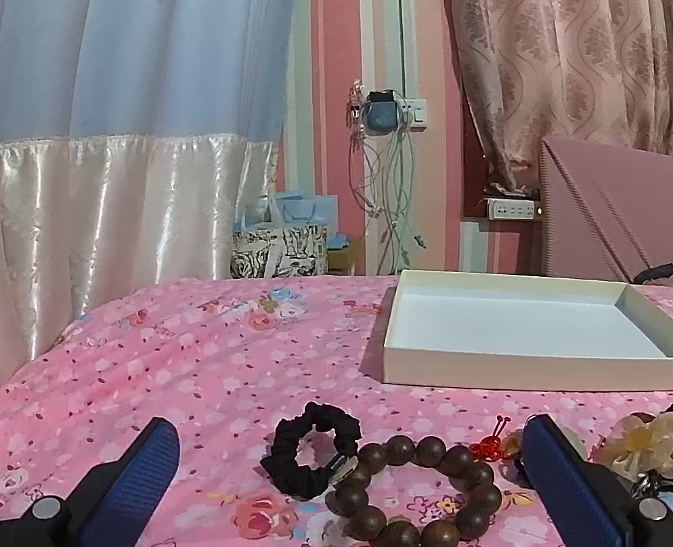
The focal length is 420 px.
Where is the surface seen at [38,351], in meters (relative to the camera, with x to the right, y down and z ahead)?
(-0.345, 0.082, 0.386)

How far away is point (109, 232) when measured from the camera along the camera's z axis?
529 mm

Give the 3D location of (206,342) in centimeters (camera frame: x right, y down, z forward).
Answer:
(-12.9, 6.6, 39.6)

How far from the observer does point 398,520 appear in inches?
7.02

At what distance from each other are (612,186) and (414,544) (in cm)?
123.2

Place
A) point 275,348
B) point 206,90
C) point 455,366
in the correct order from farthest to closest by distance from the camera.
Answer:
point 206,90 > point 275,348 > point 455,366

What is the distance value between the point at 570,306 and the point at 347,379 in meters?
0.332

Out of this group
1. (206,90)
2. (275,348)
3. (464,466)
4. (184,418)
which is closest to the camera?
(464,466)

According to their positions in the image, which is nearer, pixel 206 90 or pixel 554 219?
pixel 206 90

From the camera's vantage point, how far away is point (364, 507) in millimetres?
187

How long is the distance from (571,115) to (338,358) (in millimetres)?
1166

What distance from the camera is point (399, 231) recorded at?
48.64 inches

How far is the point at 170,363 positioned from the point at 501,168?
1082mm

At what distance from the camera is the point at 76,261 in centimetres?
49.2

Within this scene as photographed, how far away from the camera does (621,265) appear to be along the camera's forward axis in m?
1.037

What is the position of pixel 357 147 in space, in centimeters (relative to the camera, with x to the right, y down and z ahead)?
(6.1, -37.4, 119.8)

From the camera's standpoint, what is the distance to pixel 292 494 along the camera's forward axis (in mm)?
211

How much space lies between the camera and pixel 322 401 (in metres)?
0.312

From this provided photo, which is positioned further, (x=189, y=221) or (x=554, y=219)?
(x=554, y=219)

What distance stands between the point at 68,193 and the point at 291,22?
0.980 metres

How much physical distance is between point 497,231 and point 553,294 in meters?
0.753

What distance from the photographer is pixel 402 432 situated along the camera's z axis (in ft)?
0.890

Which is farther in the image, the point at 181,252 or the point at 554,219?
the point at 554,219
